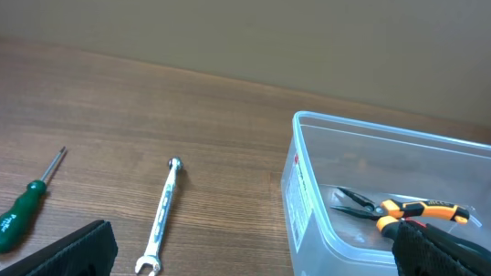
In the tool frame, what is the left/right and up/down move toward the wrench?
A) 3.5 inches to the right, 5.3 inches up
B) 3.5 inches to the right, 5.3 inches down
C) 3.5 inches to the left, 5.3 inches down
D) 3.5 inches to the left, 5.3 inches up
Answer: C)
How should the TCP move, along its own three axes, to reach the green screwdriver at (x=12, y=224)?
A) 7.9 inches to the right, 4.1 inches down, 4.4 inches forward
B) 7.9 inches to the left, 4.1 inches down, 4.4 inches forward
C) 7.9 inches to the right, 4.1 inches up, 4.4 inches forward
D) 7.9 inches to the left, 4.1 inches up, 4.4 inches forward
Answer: B)
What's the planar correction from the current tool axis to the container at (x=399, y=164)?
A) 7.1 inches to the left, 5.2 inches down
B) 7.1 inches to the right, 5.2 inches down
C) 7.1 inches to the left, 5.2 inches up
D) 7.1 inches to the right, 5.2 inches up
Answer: B)
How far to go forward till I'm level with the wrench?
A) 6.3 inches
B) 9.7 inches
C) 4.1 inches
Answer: C)
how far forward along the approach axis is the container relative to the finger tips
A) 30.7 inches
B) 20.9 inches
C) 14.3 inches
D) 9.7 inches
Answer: D)
